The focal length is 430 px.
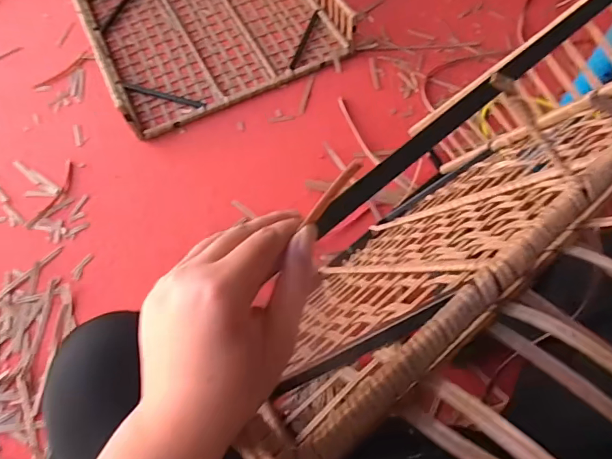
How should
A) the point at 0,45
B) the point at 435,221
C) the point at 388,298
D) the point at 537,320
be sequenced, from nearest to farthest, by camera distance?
the point at 537,320 → the point at 388,298 → the point at 435,221 → the point at 0,45

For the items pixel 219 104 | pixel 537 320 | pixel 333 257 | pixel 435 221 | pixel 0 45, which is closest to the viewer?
pixel 537 320

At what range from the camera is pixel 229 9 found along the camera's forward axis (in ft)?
4.20

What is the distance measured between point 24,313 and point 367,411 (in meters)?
0.89

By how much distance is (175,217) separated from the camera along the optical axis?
1.01 meters

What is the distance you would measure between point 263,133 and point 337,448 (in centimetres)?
90.3

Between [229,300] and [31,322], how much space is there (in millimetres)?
893

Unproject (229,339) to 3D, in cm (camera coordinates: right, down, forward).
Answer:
(-3.7, 5.2, 21.1)

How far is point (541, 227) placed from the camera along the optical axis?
1.076 feet

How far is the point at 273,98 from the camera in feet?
3.69

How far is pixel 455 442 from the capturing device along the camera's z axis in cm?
27.4

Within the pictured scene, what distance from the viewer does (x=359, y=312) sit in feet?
1.74

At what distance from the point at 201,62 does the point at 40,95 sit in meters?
0.44

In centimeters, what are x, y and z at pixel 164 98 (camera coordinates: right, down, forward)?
(-37.4, -35.1, 114.2)

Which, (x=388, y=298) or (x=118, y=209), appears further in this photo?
(x=118, y=209)

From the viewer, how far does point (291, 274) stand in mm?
236

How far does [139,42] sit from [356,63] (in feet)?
2.04

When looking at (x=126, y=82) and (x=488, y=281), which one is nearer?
(x=488, y=281)

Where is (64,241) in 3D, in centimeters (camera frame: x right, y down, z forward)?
(-54.4, 2.5, 98.5)

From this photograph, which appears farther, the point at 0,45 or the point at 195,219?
the point at 0,45

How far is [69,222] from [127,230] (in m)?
0.14

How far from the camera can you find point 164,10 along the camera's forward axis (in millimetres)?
1282

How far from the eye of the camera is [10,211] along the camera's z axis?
1.02m
